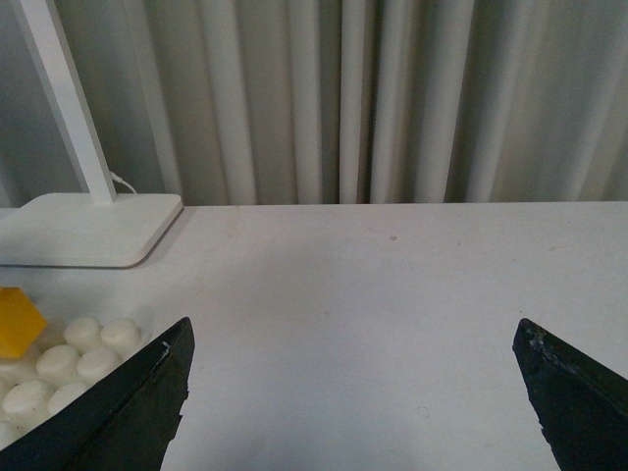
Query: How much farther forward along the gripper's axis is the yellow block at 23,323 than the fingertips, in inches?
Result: About 4.3 inches along the axis.
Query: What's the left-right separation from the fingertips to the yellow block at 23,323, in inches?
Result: Maybe 7.6 inches left.
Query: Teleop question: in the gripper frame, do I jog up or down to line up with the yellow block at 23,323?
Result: Go down.
